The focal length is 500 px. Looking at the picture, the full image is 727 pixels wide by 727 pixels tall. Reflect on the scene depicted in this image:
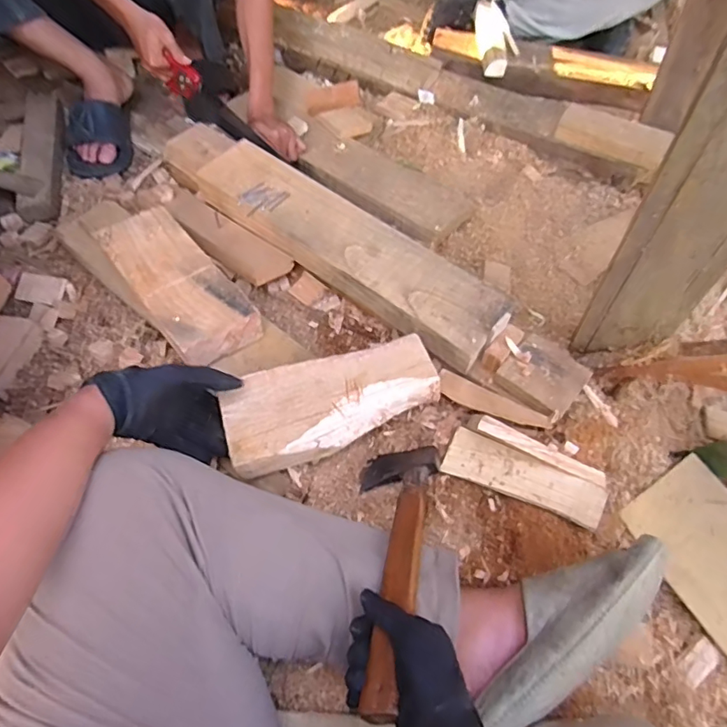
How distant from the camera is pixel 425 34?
1293mm

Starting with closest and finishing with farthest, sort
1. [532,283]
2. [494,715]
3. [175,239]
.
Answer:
[494,715], [175,239], [532,283]

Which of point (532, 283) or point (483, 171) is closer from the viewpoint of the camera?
point (532, 283)

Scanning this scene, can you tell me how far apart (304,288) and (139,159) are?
1.707 ft

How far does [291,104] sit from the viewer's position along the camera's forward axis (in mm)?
1102

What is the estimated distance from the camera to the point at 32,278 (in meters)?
0.887

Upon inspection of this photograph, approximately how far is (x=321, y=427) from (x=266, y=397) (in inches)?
3.18

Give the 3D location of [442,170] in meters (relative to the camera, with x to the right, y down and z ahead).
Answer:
(0.168, -0.408, 1.081)

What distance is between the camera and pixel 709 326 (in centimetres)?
105.0

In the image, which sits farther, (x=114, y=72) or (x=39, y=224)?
(x=114, y=72)

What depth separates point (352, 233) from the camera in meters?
0.799

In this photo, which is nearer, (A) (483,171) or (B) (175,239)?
(B) (175,239)

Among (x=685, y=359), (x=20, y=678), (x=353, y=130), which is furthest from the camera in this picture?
(x=353, y=130)

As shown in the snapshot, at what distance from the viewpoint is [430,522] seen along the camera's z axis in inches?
25.25

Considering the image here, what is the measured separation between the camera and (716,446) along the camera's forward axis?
0.805 meters

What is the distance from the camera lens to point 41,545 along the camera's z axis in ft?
1.348

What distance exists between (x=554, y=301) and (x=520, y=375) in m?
0.250

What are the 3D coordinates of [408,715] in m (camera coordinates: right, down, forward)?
(0.040, 0.307, 0.427)

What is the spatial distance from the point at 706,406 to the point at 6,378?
1.221m

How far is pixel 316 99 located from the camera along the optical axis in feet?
3.618

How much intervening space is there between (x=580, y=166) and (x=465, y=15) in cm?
55.3

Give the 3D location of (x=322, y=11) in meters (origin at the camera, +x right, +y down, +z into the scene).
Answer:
(-0.110, -0.962, 1.421)

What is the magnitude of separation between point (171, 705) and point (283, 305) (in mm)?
587
